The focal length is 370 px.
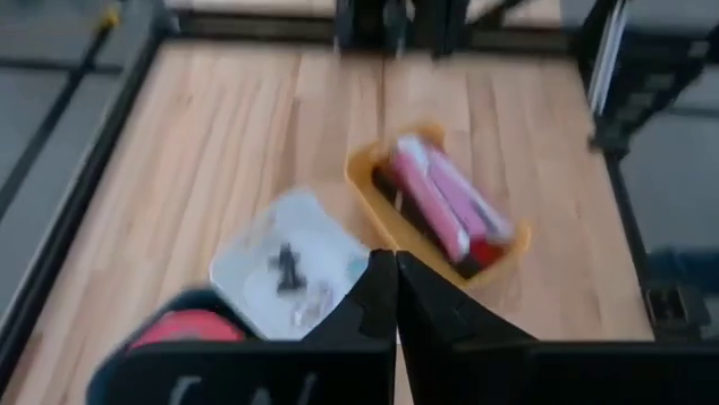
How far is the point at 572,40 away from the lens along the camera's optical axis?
2.047ft

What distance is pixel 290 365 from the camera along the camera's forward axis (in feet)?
0.116

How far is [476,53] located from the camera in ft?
2.088

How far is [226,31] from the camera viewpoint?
64.8 cm

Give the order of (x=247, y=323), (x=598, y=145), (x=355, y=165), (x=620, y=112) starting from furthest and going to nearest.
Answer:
1. (x=620, y=112)
2. (x=598, y=145)
3. (x=355, y=165)
4. (x=247, y=323)

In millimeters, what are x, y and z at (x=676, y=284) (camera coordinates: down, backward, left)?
(91, -398, -352)

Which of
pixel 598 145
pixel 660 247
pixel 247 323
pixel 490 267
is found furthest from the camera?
pixel 598 145

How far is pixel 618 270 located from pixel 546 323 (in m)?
0.126

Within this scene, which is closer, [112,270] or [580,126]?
[112,270]

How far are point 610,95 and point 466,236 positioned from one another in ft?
1.467

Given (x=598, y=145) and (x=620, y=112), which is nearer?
(x=598, y=145)

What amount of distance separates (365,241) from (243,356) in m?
0.440

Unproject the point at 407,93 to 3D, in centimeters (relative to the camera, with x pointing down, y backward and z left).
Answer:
(-17.5, -59.3, -7.8)

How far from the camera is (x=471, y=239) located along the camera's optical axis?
404 millimetres

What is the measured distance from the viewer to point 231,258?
1.259 feet

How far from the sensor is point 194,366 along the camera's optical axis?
35 mm

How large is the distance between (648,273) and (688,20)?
1.668 feet

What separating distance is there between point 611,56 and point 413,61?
1.002 feet

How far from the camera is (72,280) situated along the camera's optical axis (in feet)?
1.486

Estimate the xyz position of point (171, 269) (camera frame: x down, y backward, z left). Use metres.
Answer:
(0.084, -0.458, 0.234)

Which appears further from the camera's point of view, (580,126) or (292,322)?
(580,126)

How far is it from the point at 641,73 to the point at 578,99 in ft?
0.490

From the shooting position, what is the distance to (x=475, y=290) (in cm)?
44.4
